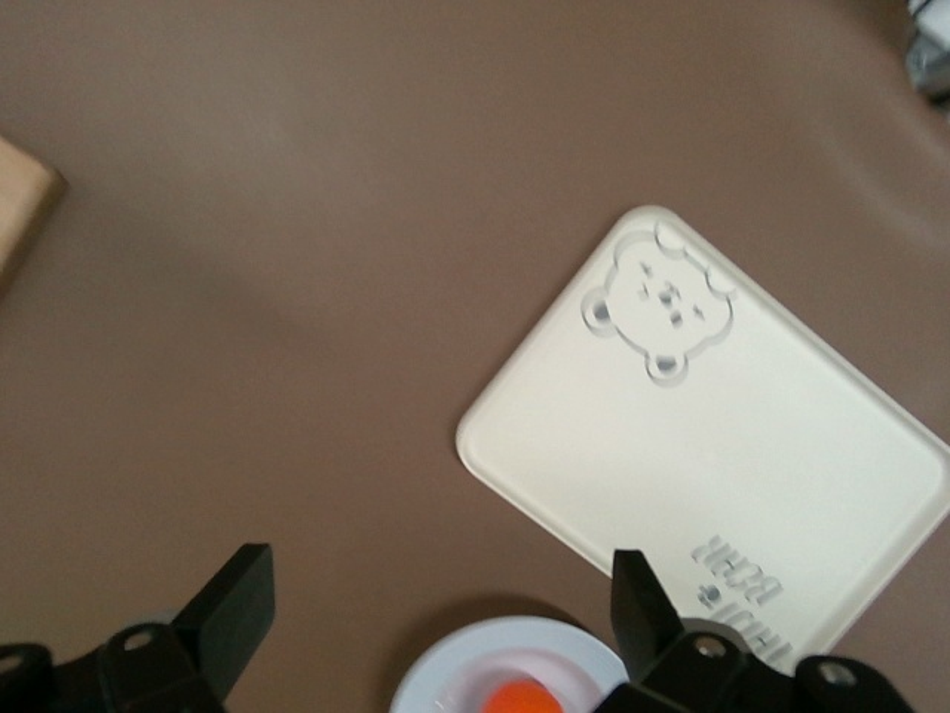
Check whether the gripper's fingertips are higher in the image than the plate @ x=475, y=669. yes
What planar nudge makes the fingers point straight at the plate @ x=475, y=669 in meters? right by 0.006 m and down by 0.224 m
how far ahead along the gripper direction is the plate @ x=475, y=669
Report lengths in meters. about 0.302 m
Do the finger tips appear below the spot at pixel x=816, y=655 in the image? no
